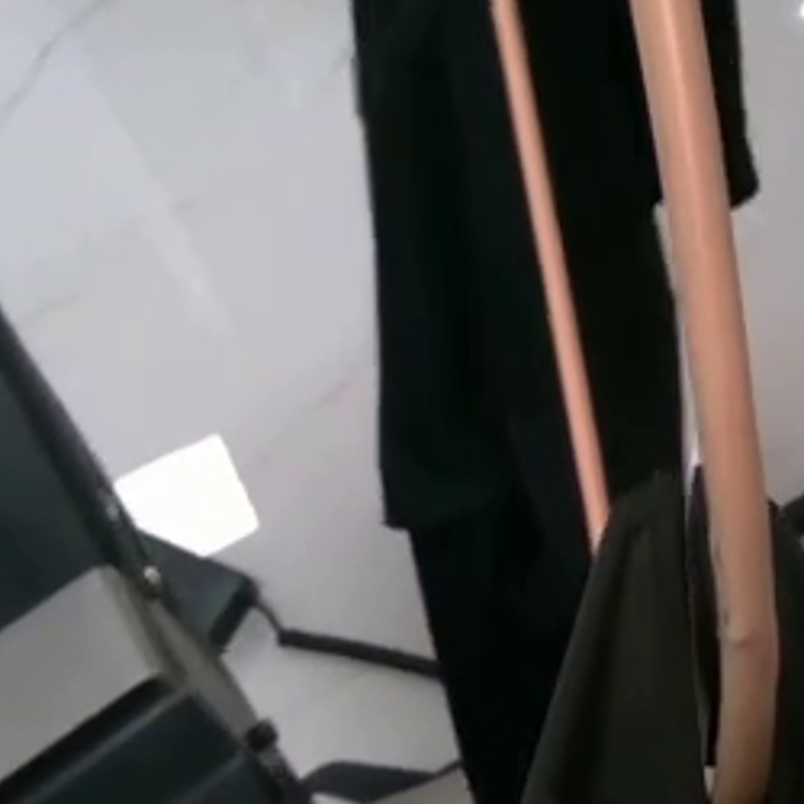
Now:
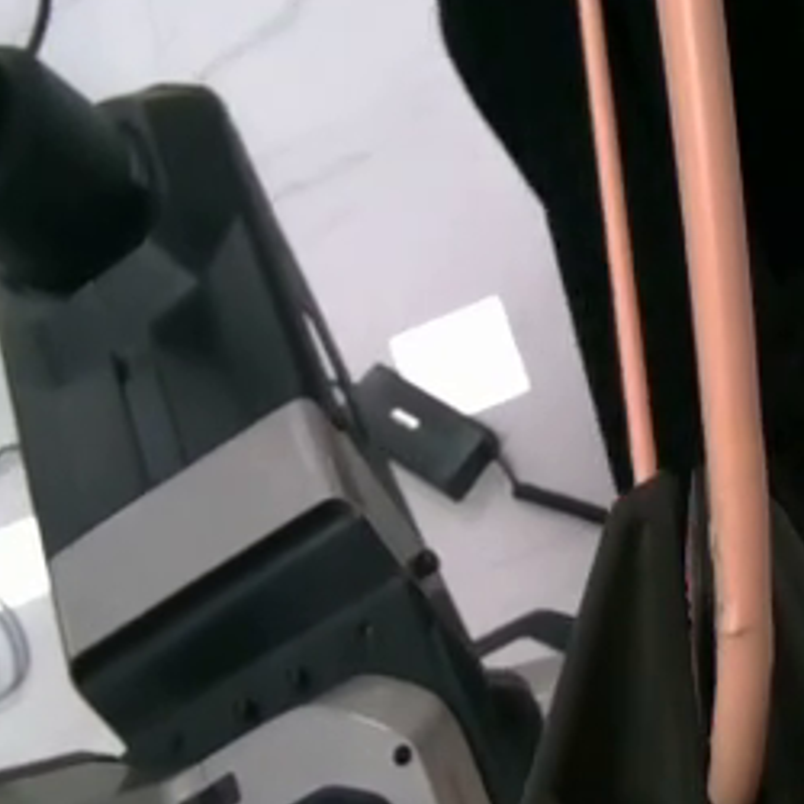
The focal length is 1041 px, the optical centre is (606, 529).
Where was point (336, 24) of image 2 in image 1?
[33, 163]
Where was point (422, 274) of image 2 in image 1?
[155, 419]
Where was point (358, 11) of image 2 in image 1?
[58, 150]
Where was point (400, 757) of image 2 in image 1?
out of view
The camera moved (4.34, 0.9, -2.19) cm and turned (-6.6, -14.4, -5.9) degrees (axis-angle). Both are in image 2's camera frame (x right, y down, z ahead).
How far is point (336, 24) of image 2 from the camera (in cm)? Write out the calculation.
Match in image 1: (33, 163)
Lens distortion: too large to triangulate
Estimated depth ≈ 168.6 cm
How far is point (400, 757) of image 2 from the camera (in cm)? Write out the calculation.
Match in image 1: out of view, so can't triangulate
Estimated depth ≈ 38.3 cm
